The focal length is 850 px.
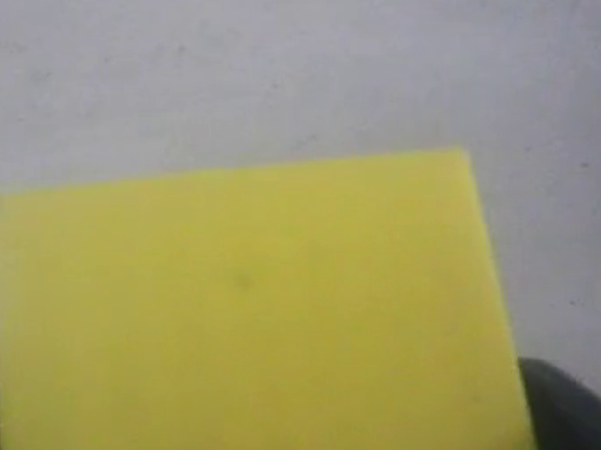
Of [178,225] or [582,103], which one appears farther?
[582,103]

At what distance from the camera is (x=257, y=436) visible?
0.313 ft

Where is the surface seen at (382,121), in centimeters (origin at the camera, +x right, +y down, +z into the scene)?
(1.7, -2.2, 18.4)

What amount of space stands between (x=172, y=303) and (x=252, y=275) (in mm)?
10

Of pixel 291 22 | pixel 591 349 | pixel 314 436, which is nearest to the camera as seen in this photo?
pixel 314 436

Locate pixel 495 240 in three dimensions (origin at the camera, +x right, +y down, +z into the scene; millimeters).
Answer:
(40, 3, 176)

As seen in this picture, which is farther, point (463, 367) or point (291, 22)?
point (291, 22)

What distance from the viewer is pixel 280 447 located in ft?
0.312

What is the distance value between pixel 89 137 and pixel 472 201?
92mm

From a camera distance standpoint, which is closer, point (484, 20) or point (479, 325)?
point (479, 325)

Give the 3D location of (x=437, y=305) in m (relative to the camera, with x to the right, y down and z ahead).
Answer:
(0.017, 0.010, 0.105)

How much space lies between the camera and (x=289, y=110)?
0.182 m

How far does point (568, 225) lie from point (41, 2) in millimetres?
122

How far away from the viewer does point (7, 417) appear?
94 mm

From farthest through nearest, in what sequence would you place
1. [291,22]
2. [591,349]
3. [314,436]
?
[291,22]
[591,349]
[314,436]

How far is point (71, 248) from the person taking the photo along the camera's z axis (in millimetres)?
102

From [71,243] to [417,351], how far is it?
0.044m

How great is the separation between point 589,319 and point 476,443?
0.082 meters

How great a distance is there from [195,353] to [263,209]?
2.1cm

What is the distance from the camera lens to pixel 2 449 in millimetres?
93

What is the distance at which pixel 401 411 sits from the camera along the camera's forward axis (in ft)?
0.324

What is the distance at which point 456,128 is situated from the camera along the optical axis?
7.28 inches

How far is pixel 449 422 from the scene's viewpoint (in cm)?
9.9
